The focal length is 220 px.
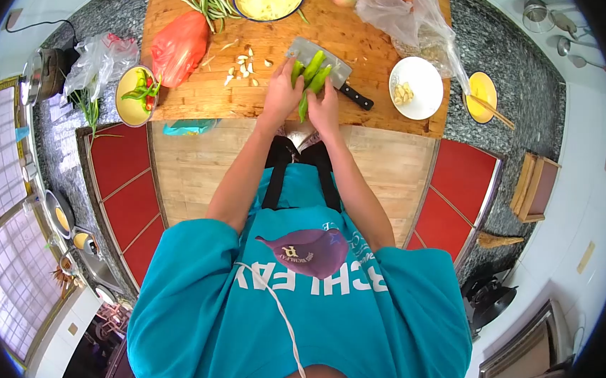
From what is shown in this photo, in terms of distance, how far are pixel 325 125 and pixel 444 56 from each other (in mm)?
425

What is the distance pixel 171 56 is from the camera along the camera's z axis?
15.29 inches

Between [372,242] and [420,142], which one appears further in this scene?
[420,142]

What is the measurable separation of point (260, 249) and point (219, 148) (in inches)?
49.27

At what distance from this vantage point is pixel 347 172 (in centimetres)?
41.3

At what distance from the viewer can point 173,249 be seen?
10.67 inches

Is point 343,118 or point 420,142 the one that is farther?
point 420,142

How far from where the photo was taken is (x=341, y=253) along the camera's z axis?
0.293 m

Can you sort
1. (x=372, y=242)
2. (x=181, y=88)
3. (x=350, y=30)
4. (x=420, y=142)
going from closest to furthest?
(x=372, y=242) < (x=350, y=30) < (x=181, y=88) < (x=420, y=142)

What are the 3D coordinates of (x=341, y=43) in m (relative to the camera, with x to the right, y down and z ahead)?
(0.105, -0.379, 0.472)

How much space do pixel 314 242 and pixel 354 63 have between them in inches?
18.15

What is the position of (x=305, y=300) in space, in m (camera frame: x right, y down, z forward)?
(0.004, 0.131, 0.234)

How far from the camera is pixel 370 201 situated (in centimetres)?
40.2

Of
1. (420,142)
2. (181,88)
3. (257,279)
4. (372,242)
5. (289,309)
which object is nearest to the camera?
(289,309)

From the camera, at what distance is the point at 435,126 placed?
56.8cm

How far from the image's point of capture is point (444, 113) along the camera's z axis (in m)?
0.550

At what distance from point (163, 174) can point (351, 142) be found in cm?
136.8

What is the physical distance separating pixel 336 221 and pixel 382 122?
346 mm

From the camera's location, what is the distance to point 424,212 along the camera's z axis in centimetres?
139.3

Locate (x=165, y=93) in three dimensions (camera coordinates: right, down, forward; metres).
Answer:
(-0.411, -0.285, 0.512)

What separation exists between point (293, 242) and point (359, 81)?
448 mm

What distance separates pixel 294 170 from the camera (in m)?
0.540
